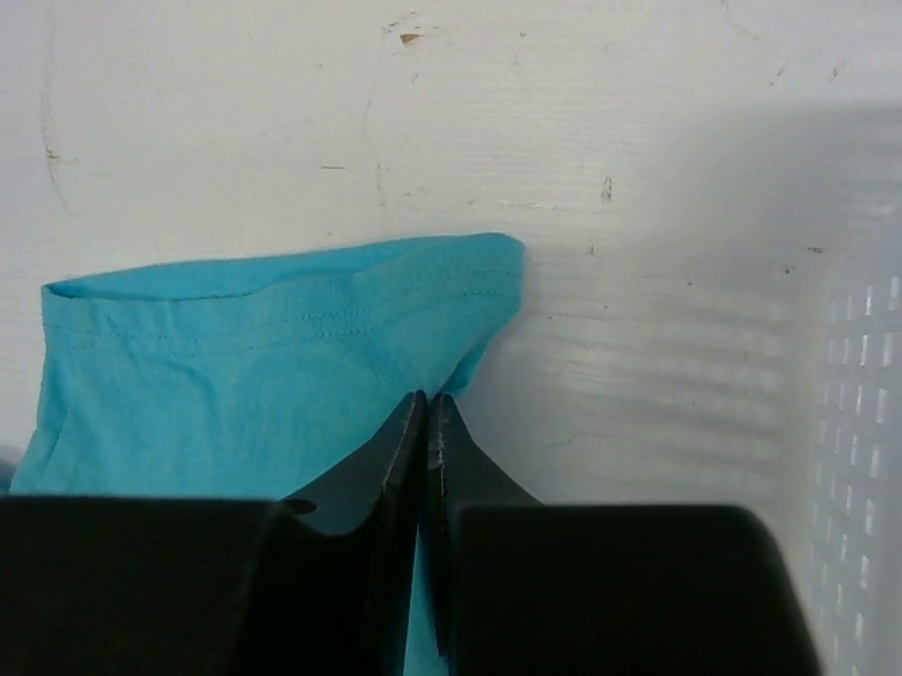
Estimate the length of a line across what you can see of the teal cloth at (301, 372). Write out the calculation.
True span ≈ 15.4 cm
Edges: (40, 400), (482, 354)
Span in pixels = √((482 - 40)² + (400 - 354)²) = 444 px
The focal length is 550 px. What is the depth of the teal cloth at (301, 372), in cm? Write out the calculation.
Distance = focal length · true span / span in pixels = 550 · 15.4 / 444 = 19.1 cm
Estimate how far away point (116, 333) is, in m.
0.186
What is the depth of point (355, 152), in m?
0.181
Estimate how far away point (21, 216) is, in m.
0.198
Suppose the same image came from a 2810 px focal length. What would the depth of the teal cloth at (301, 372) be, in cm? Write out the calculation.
Distance = focal length · true span / span in pixels = 2810 · 15.4 / 444 = 97.5 cm
